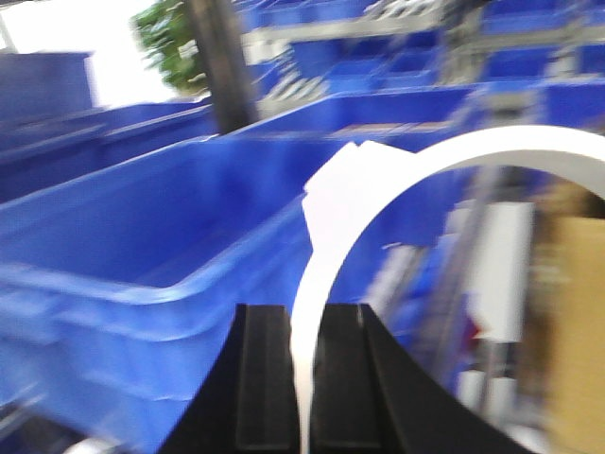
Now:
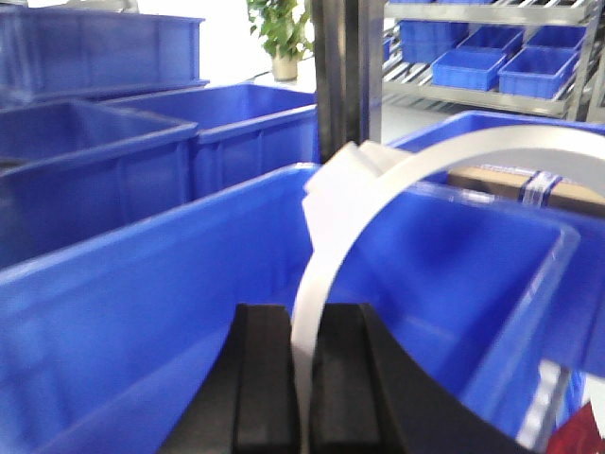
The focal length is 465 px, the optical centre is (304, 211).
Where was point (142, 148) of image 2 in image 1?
[51, 149]
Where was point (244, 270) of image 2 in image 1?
[156, 225]
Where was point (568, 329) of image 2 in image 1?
[405, 216]
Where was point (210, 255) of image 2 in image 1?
[123, 211]
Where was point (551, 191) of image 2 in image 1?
hidden
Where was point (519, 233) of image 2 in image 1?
hidden
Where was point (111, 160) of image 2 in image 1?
[24, 162]
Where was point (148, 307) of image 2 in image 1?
[77, 253]
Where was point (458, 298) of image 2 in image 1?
hidden
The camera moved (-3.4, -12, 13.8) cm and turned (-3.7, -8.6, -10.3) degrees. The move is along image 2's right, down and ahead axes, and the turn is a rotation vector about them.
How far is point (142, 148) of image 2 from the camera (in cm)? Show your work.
Same point in image 1: (51, 149)
Lens distortion: small
With the camera's turn undone = (51, 149) rotated by (3.7, 8.6, 10.3) degrees = (149, 87)
Disparity in y = 87 - 148 = -61 px
Pixels from centre = 87 - 211 = -124 px
Depth = (focal length · move down - pixels from centre · move ahead) / disparity = (465 · (-12) - (-124) · 13.8) / (-61) = (-5580 - (-1711.2)) / (-61) = -3868.8 / (-61) = 63.4 cm
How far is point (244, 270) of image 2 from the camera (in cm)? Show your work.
Same point in image 1: (156, 225)
Lens distortion: small
With the camera's turn undone = (156, 225) rotated by (3.7, 8.6, 10.3) degrees = (232, 175)
Disparity in y = 175 - 270 = -95 px
Pixels from centre = 175 - 211 = -36 px
Depth = (focal length · move down - pixels from centre · move ahead) / disparity = (465 · (-12) - (-36) · 13.8) / (-95) = (-5580 - (-496.8)) / (-95) = -5083.2 / (-95) = 53.5 cm
